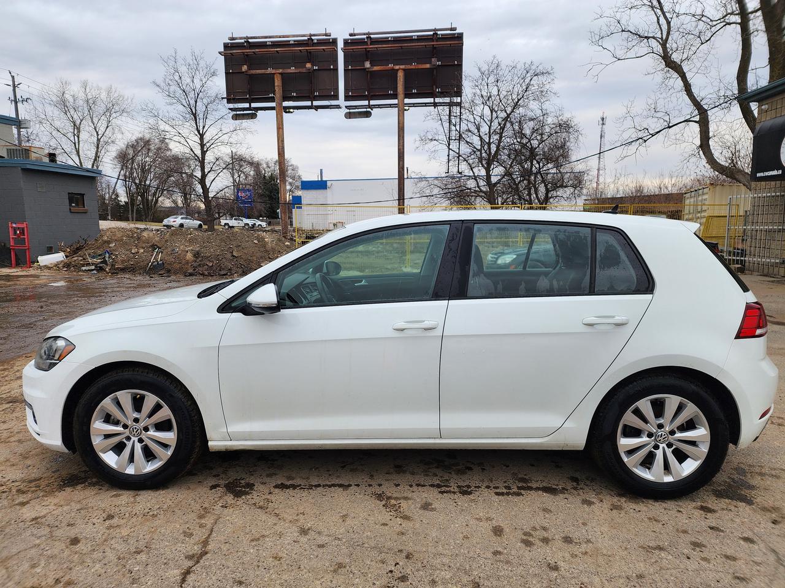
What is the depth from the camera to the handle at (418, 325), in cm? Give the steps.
Edges: (392, 326), (438, 325)
Real size parallel to the image plane ≈ 22.3 cm
Size in pixels = √((438 - 392)² + (326 - 325)²) = 46 px
Focal length ≈ 520 px
Distance from the camera = focal length × real size / size in pixels = 520 × 22.3 / 46 = 252.1 cm
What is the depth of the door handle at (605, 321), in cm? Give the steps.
Edges: (582, 321), (629, 320)
Real size parallel to the image plane ≈ 22.2 cm
Size in pixels = √((629 - 582)² + (321 - 320)²) = 47 px
Distance from the camera = focal length × real size / size in pixels = 520 × 22.2 / 47 = 245.6 cm
